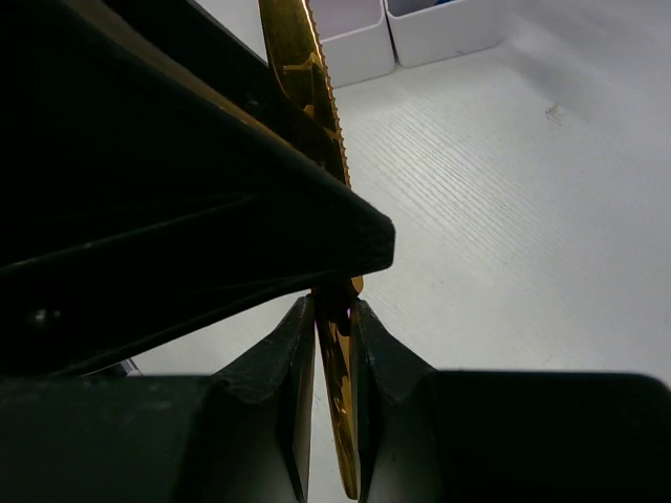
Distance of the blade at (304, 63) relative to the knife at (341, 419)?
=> around 127mm
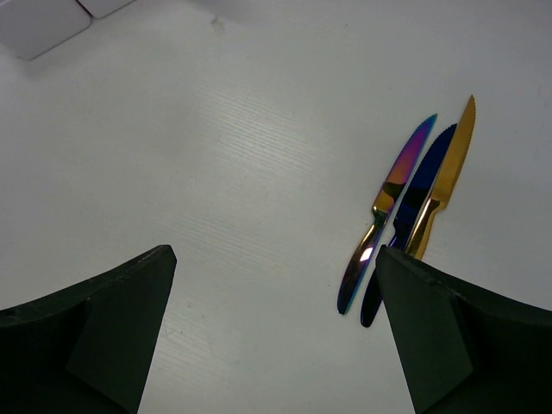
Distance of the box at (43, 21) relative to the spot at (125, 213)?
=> around 220mm
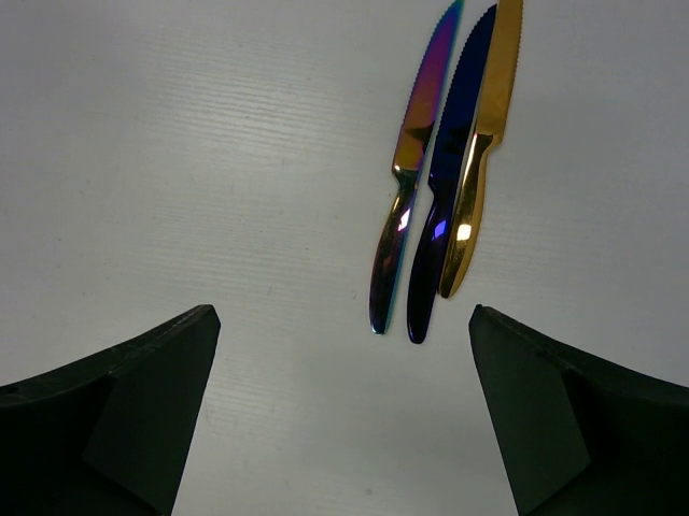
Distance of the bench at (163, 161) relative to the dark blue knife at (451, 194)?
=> around 187mm
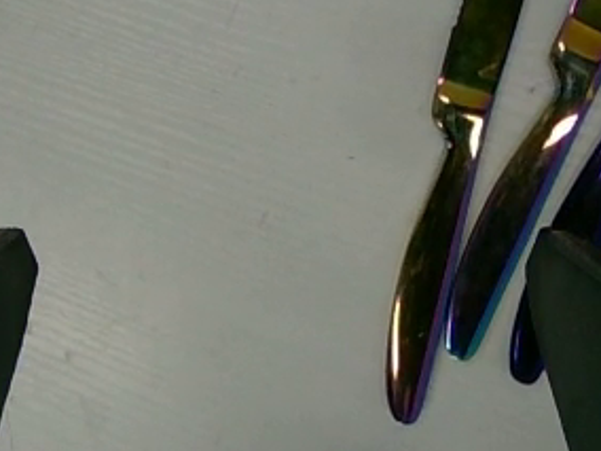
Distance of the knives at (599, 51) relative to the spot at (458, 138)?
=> around 53mm
